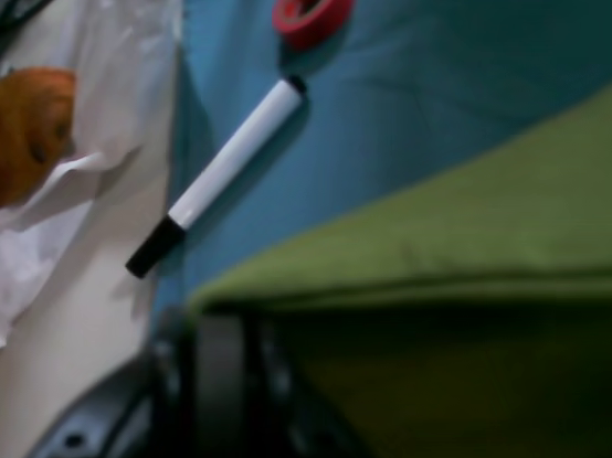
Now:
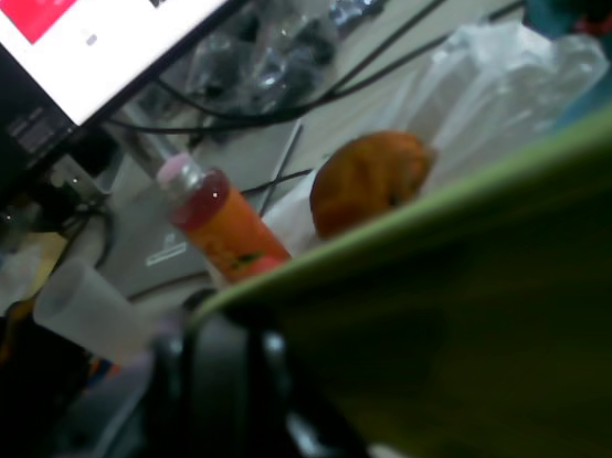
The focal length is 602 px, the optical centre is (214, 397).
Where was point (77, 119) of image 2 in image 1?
out of view
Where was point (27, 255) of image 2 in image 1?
out of view
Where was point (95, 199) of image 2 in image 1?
out of view
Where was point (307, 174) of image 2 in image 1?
hidden
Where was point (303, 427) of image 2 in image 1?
on the gripper
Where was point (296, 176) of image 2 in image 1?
hidden
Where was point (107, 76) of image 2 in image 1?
out of view
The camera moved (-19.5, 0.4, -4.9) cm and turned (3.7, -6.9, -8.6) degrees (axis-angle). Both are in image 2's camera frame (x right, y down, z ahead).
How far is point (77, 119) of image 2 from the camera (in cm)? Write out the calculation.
Same point in image 1: out of view, so can't triangulate
Depth by eye ≈ 63.2 cm
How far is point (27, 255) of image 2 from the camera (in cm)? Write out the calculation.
Same point in image 1: out of view, so can't triangulate
Depth by eye ≈ 102.7 cm
